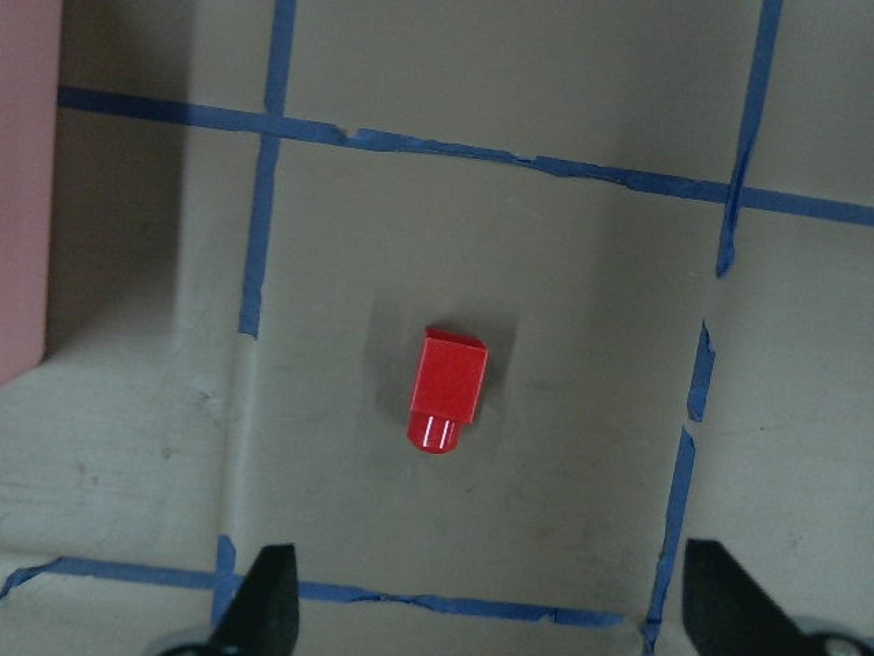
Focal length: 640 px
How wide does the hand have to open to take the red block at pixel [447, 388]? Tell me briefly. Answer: About 3.1 centimetres, judging by the image.
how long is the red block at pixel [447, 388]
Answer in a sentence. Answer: It's about 5.9 centimetres long.
